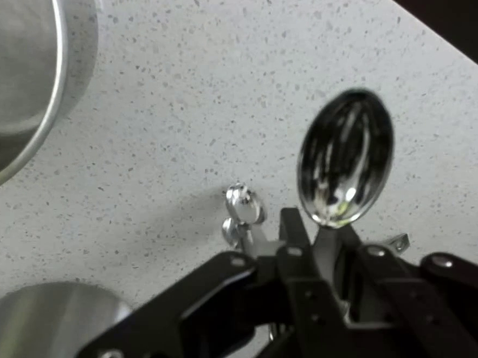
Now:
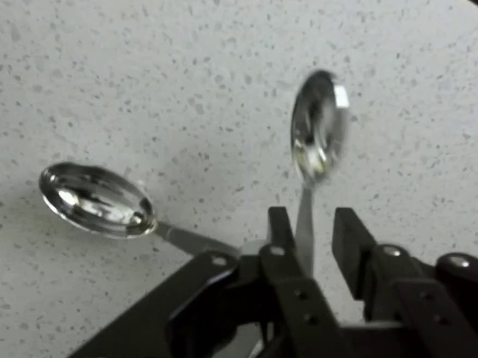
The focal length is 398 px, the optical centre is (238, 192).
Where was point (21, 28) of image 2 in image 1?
[160, 47]
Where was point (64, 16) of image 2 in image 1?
[186, 40]
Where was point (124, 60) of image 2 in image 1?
[220, 71]
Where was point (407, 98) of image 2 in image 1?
[399, 107]
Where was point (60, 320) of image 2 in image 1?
[160, 230]
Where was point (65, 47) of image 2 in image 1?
[185, 60]
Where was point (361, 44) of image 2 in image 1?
[374, 70]
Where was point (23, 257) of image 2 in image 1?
[143, 189]
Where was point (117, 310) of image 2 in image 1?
[195, 227]
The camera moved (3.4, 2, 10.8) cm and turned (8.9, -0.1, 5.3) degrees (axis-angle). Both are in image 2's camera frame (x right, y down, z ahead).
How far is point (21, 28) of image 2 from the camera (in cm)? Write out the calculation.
Match in image 1: (160, 47)
Lens distortion: small
Without the rotation = (160, 47) rotated by (-8.9, 0.1, -5.3) degrees = (154, 121)
Disparity in x = 154 - 21 = 133 px
Pixels from centre = 154 - 238 = -84 px
Depth = (focal length · move right - pixels from centre · move ahead) / disparity = (398 · 3.4 - (-84) · 10.8) / 133 = (1353.2 - (-907.2)) / 133 = 2260.4 / 133 = 17.0 cm
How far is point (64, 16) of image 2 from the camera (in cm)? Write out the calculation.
Match in image 1: (186, 40)
Lens distortion: small
Without the rotation = (186, 40) rotated by (-8.9, 0.1, -5.3) degrees = (179, 112)
Disparity in x = 179 - 64 = 115 px
Pixels from centre = 179 - 238 = -59 px
Depth = (focal length · move right - pixels from centre · move ahead) / disparity = (398 · 3.4 - (-59) · 10.8) / 115 = (1353.2 - (-637.2)) / 115 = 1990.4 / 115 = 17.3 cm
